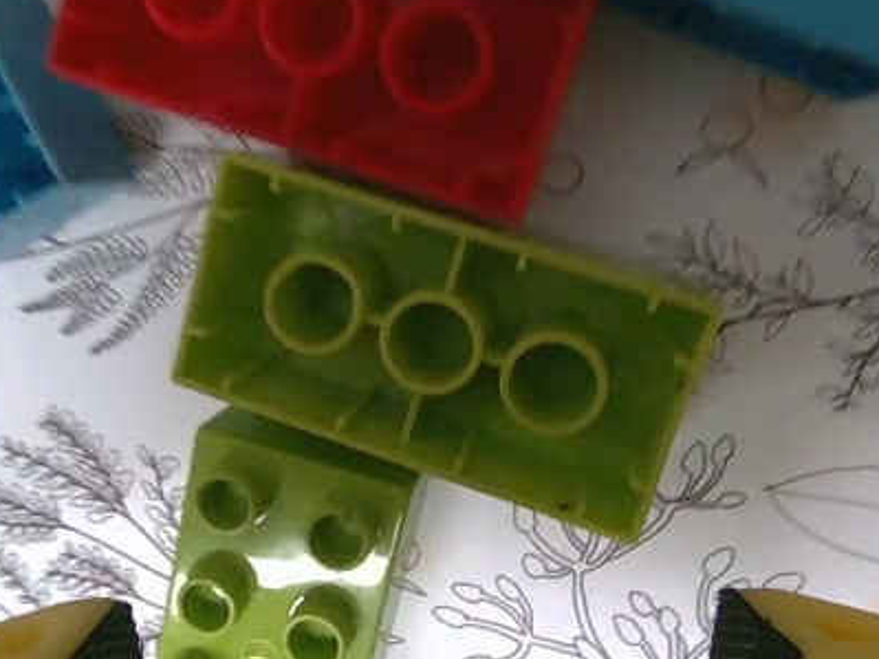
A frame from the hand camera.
Pulling the lime green brick @ [294, 516] to centre it in the picture: is the leading edge its left or right side?
A) right B) left
A)
If you counted objects on each side of the photo's vertical midline, which side's count, right or left, would include the lime green brick @ [294, 516]?
A) left B) right
A)
